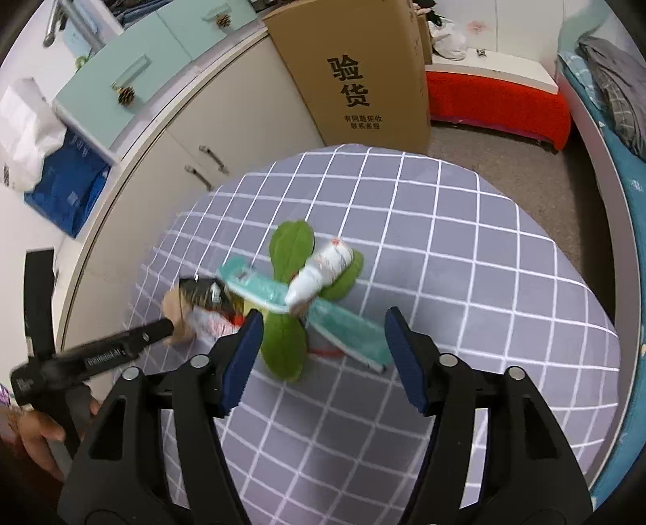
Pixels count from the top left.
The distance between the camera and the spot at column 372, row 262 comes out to 7.7 inches.
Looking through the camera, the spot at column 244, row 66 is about 23.2 inches away.
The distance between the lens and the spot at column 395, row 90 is 27.5 inches.
